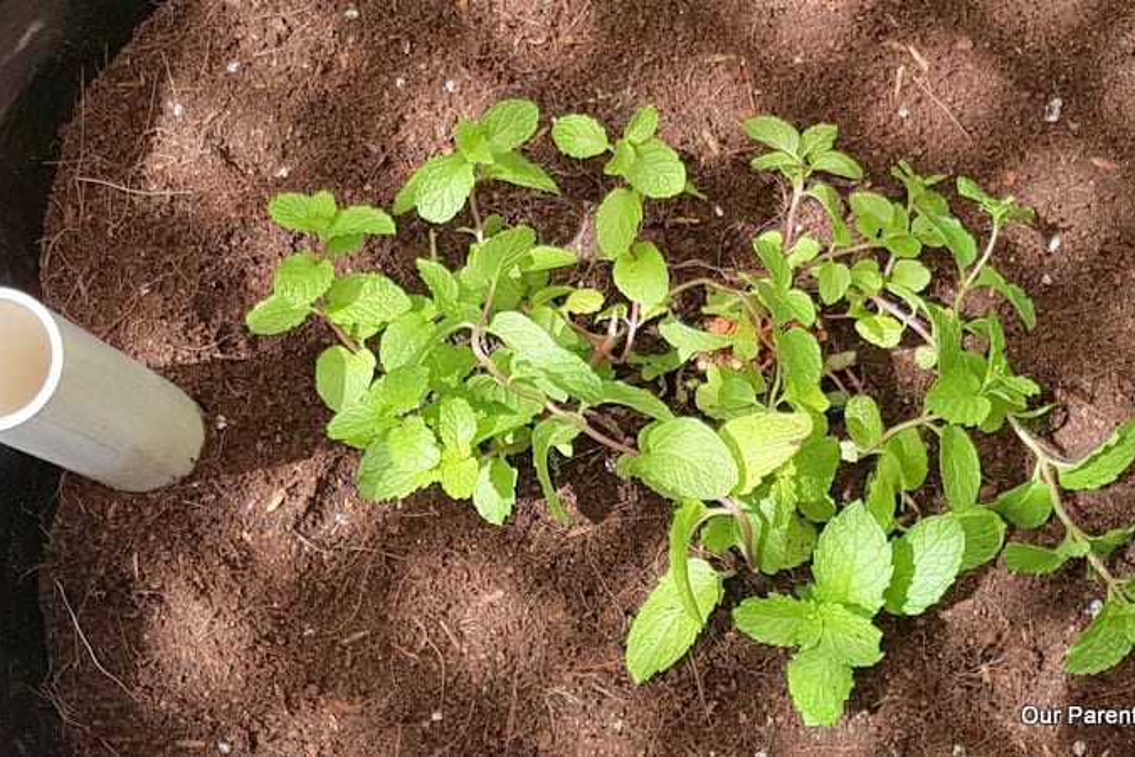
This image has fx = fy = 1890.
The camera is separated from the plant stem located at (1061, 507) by 26.9 inches.
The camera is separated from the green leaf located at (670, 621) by 25.6 inches.
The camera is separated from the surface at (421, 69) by 29.6 inches.
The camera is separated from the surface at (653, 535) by 27.8 inches.
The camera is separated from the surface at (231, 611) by 28.0 inches.
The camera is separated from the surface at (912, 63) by 29.5 inches.
